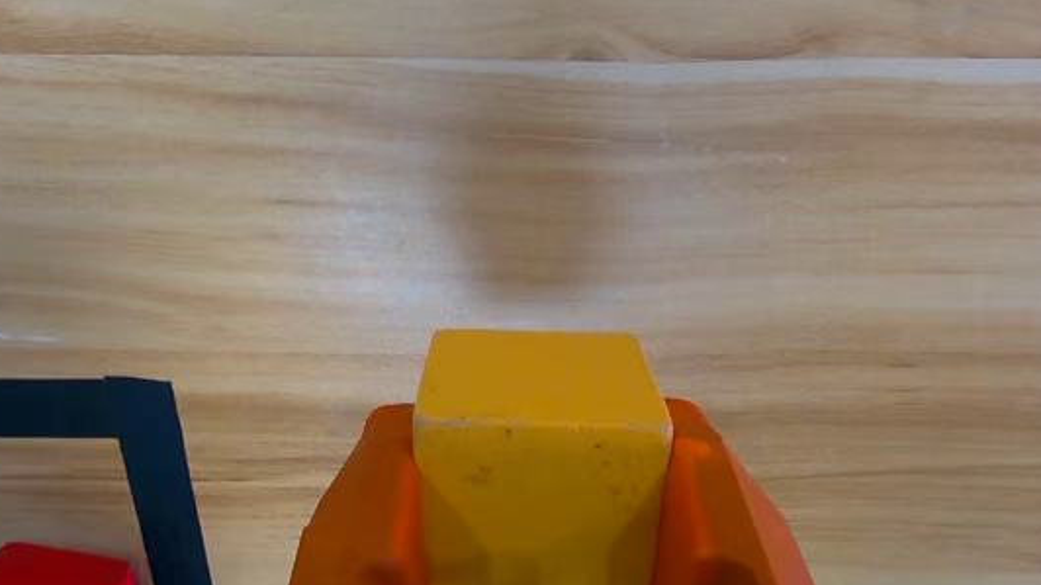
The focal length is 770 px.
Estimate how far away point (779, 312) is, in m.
0.21
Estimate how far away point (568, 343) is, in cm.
13.9
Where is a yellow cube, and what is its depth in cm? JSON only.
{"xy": [544, 429], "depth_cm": 11.7}
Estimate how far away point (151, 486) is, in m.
0.24
